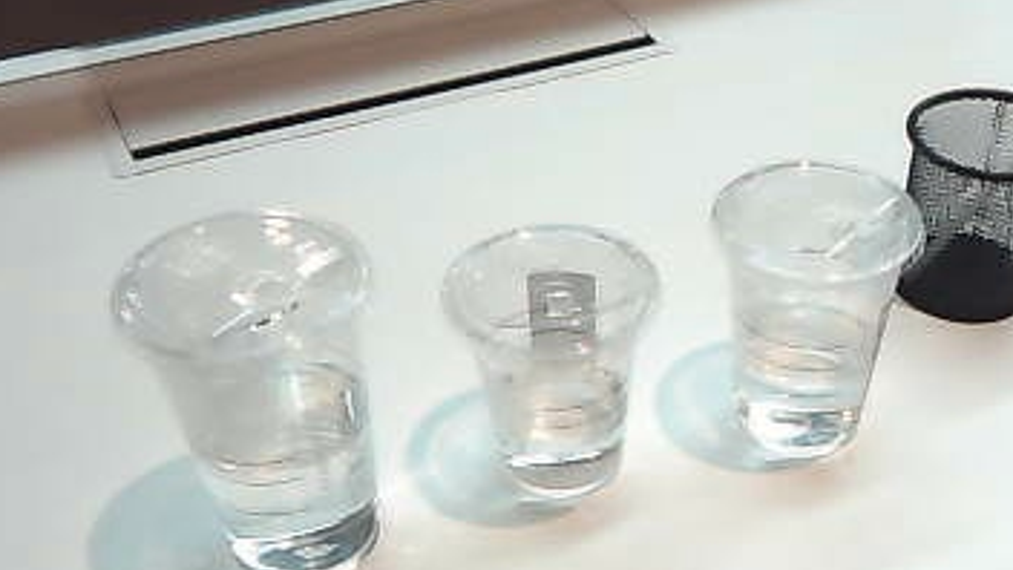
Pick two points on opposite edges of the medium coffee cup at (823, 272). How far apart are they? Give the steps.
Actual size ≈ 14.2 cm
Edges: (808, 158), (847, 443)
Apparent size = √((847 - 808)² + (443 - 158)²) = 288 px
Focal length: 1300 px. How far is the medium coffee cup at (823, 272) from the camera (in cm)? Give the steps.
Depth = focal length · actual size / apparent size = 1300 · 14.2 / 288 = 64.1 cm
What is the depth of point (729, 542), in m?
0.612
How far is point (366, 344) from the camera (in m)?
0.711
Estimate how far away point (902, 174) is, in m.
0.851
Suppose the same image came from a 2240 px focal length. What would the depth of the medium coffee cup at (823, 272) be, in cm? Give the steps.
Depth = focal length · actual size / apparent size = 2240 · 14.2 / 288 = 110.4 cm
